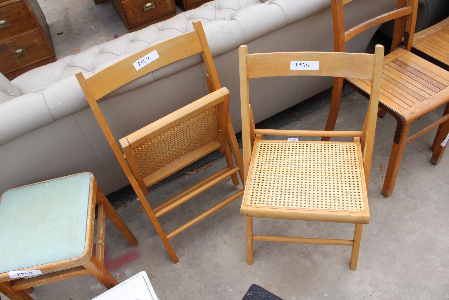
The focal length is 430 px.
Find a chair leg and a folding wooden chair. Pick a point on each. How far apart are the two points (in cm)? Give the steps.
Chair leg: at (395, 161), depth ≈ 168.2 cm
Folding wooden chair: at (171, 129), depth ≈ 138.8 cm
Gap in the image plane ≈ 84.2 cm
Depth gap = 168.2 - 138.8 = 29.4 cm
Distance = √(gap in the image plane² + depth gap²) = √(84.2² + 29.4²) = 89.2 cm
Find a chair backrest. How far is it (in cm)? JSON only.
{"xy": [146, 67], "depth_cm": 144.4}
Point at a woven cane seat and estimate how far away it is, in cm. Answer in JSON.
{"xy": [306, 176], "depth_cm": 144.9}
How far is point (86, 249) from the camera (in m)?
1.293
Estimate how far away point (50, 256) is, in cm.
128.2
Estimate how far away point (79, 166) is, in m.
1.666
